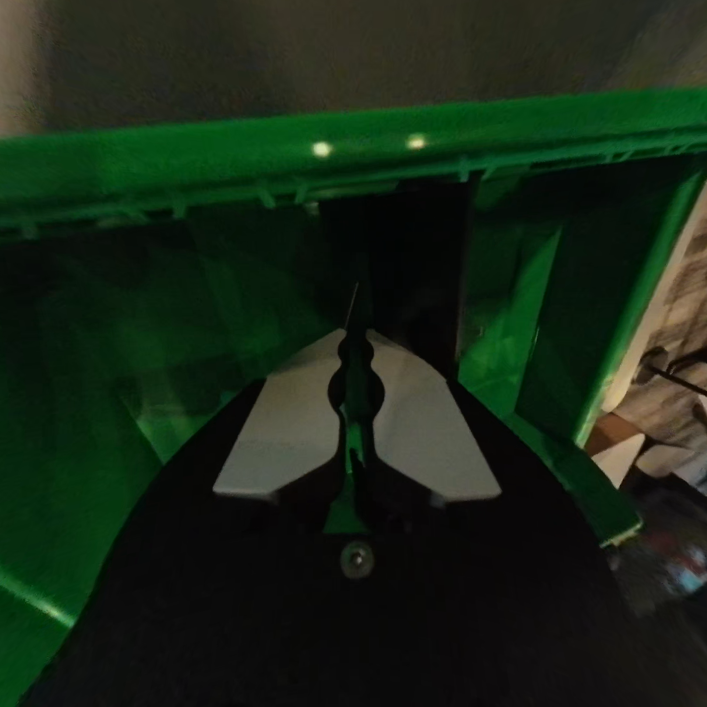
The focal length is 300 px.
I wonder if point [414, 417] is further away from the camera than point [289, 270]. Write 1 for yes and 0 for no.
0
How distant is point [289, 270] from point [672, 601], in centimetres? Tell me briefly.
The distance of point [672, 601] from point [289, 270] is about 87.2 cm.
Which is nearer to the camera, would you say: point [672, 601] or point [158, 425]? Tell me briefly.
Looking at point [672, 601] and point [158, 425], the camera sits closer to point [158, 425].
